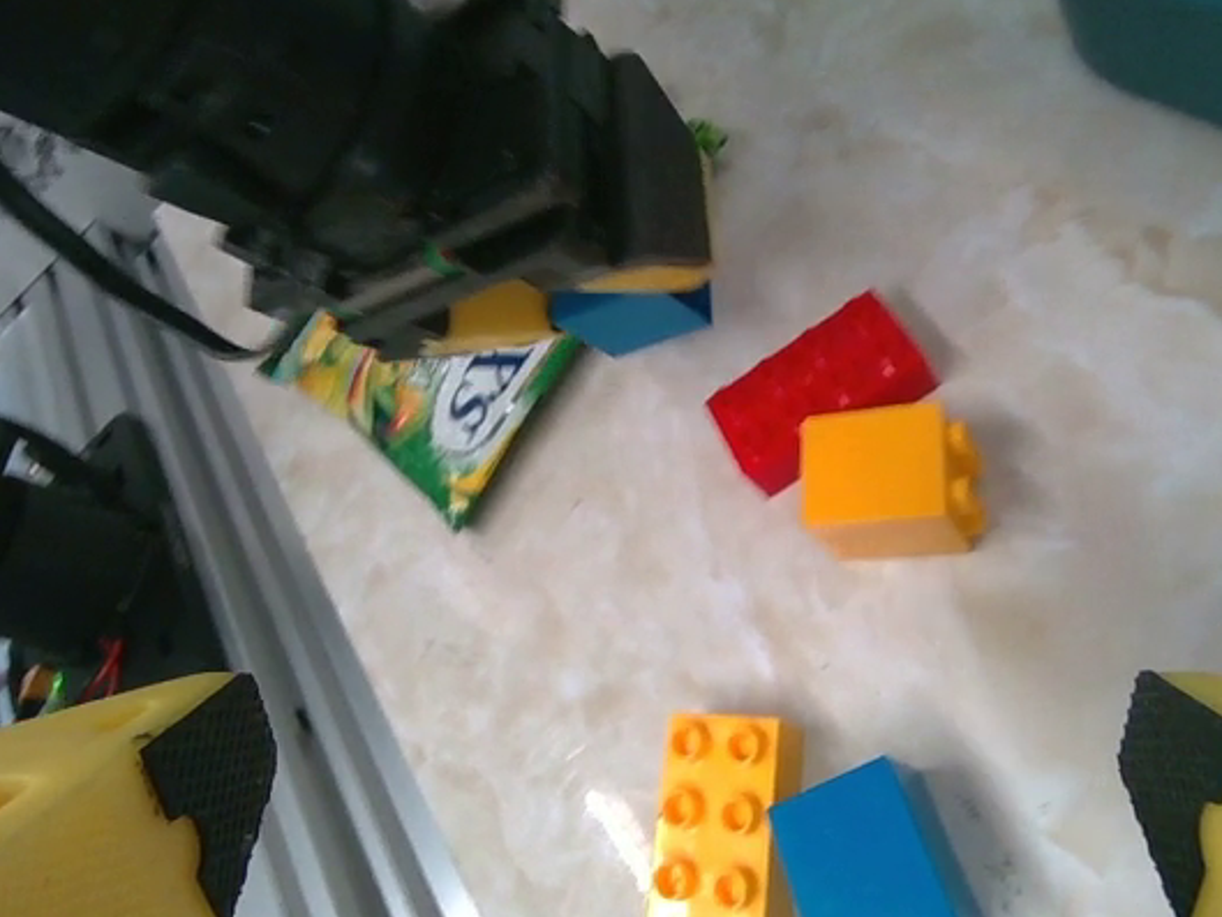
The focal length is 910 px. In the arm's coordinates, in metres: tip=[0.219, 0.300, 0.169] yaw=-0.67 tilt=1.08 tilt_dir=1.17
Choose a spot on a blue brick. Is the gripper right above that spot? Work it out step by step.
Blue brick: pixel (862, 839)
Spot straight below the gripper: (997, 848)
Gap right in the image ≈ -0.023 m
Gap up in the image ≈ 0.001 m
Image right, in the arm's axes = (cos(yaw), sin(yaw)) = (cos(-0.67), sin(-0.67)) = (0.784, -0.621)
Image up, in the arm's axes = (-sin(yaw), cos(yaw)) = (0.621, 0.784)
Move = gap right × image right + gap up × image up = -0.023 × (0.784, -0.621) + 0.001 × (0.621, 0.784) = (-0.017, 0.015) m
New position = tip + move = (0.219, 0.300) + (-0.017, 0.015) = (0.202, 0.315) m
Distance to move = √((-0.017)² + 0.015²) = 0.023 m
Lined up (within 0.02 m)? 0.023 ≥ 0.02, so no
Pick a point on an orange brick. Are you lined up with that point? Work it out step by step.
Orange brick: pixel (728, 765)
Spot straight below the gripper: (997, 848)
Gap right in the image ≈ -0.060 m
Gap up in the image ≈ 0.020 m
Image right, in the arm's axes = (cos(yaw), sin(yaw)) = (cos(-0.67), sin(-0.67)) = (0.784, -0.621)
Image up, in the arm's axes = (-sin(yaw), cos(yaw)) = (0.621, 0.784)
Move = gap right × image right + gap up × image up = -0.060 × (0.784, -0.621) + 0.020 × (0.621, 0.784) = (-0.035, 0.053) m
New position = tip + move = (0.219, 0.300) + (-0.035, 0.053) = (0.184, 0.353) m
Distance to move = √((-0.035)² + 0.053²) = 0.064 m
Lined up (within 0.02 m)? 0.064 ≥ 0.02, so no
